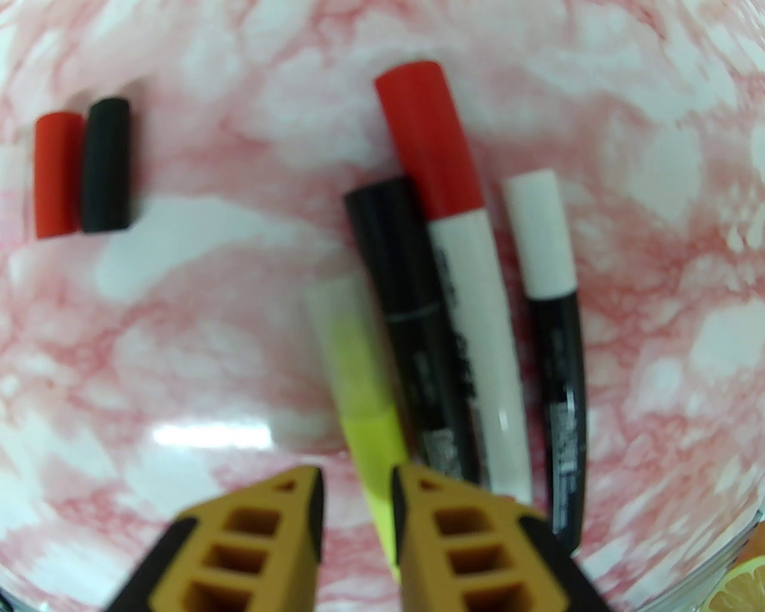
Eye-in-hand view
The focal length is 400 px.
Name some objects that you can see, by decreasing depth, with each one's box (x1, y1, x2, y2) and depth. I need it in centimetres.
- yellow highlighter: [306, 273, 408, 580], 10.3 cm
- black marker cap: [344, 177, 443, 315], 9.0 cm
- black marker: [503, 170, 587, 553], 8.9 cm
- black marker: [344, 178, 481, 483], 8.9 cm
- black marker cap: [81, 97, 131, 233], 8.7 cm
- white marker with red cap: [376, 61, 532, 503], 8.6 cm
- red marker cap: [375, 61, 484, 221], 8.5 cm
- red marker cap: [33, 112, 85, 238], 8.3 cm

